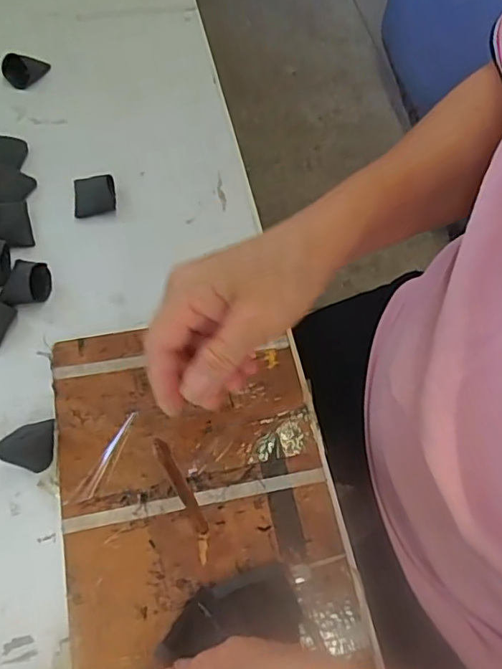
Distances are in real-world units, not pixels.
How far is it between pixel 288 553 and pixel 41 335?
24.3 cm

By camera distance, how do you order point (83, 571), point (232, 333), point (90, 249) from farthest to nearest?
1. point (90, 249)
2. point (83, 571)
3. point (232, 333)

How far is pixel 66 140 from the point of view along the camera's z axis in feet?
1.704

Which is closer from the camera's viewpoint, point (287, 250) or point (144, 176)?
point (287, 250)

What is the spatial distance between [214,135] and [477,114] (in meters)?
0.275

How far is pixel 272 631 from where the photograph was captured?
331 mm

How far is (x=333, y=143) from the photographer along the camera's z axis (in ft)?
5.094

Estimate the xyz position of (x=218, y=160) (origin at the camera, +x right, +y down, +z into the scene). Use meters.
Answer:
(-0.031, -0.165, 0.522)

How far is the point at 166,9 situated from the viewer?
24.19 inches

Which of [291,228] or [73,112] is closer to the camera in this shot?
[291,228]

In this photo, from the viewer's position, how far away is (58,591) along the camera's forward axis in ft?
1.127

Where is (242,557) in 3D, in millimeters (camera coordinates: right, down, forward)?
(-5, 144, 352)

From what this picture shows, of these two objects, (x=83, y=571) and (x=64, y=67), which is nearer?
(x=83, y=571)

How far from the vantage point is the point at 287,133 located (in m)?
1.556

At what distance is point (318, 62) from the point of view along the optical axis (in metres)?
1.644

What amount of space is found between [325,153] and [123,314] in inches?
48.34

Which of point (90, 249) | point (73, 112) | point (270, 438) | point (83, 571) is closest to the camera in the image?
point (83, 571)

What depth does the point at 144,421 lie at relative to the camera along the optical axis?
1.275ft

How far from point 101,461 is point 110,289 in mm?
145

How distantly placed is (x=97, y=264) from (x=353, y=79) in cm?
142.4

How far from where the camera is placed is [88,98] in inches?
21.48

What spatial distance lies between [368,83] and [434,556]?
5.117ft

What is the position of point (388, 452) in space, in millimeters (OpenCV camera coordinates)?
(101, 87, 402)
